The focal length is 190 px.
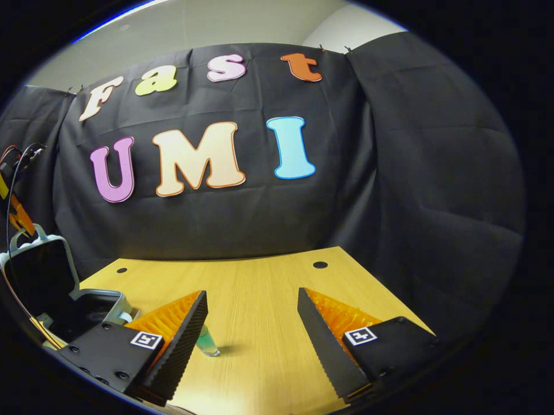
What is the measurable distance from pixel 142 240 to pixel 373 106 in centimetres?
136.1

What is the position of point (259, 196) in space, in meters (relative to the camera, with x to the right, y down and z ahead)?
(-0.065, -0.047, 0.721)

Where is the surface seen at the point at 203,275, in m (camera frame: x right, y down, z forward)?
(-0.257, 0.278, 0.594)

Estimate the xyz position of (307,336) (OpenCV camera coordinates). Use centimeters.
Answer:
(8.0, 31.2, 30.7)

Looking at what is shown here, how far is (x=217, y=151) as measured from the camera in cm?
68.5

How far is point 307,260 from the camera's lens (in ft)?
2.304

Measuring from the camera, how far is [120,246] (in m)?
0.641

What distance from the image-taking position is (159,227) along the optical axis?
65.9cm

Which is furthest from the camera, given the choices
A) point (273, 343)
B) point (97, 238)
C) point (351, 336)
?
point (97, 238)

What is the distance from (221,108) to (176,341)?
87.9 centimetres

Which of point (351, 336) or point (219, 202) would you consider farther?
point (219, 202)

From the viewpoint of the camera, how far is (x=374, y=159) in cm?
83.6

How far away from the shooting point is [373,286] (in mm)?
470

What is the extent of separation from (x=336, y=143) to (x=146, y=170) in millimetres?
828

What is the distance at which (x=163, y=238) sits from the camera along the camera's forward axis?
2.202 feet

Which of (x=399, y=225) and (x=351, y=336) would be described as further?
(x=399, y=225)

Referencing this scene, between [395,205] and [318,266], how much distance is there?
0.504 metres

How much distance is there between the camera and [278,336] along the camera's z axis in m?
0.315

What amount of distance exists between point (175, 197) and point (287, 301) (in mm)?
587

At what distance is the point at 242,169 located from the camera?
70.6 cm

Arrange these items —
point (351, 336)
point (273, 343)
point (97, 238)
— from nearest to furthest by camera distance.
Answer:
point (351, 336) < point (273, 343) < point (97, 238)

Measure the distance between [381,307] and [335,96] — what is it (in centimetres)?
100.8

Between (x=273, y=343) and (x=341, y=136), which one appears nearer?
(x=273, y=343)
